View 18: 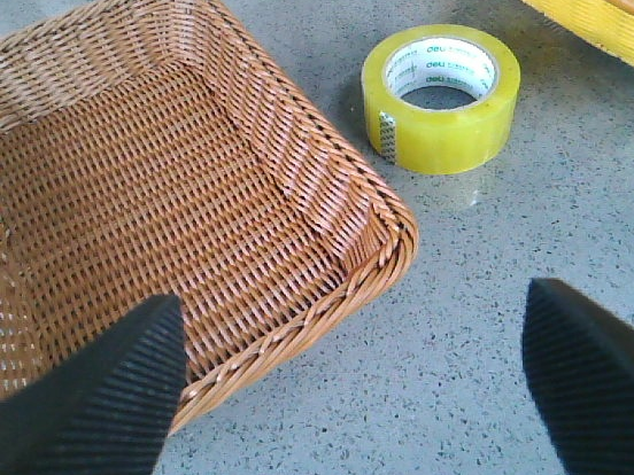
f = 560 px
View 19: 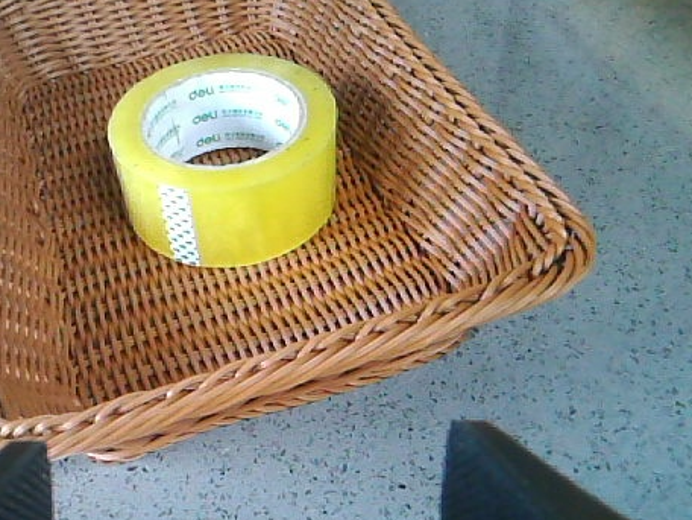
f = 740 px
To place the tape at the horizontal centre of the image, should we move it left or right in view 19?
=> right
